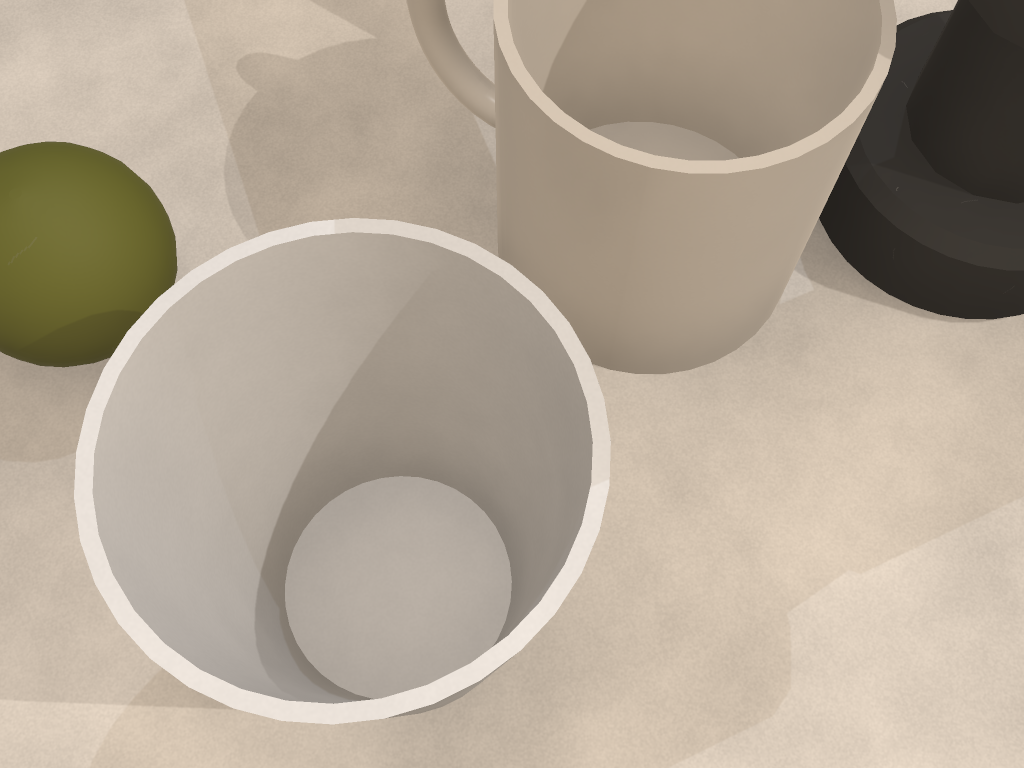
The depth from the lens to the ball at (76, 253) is 25.7 centimetres.
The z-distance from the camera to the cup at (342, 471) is 27.4 centimetres.
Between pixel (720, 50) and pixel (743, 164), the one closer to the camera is pixel (743, 164).
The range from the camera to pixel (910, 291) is 29.9 centimetres.
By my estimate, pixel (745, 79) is 29.7 centimetres from the camera.
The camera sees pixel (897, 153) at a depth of 28.7 centimetres.
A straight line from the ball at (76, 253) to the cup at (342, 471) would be 8.1 centimetres long.
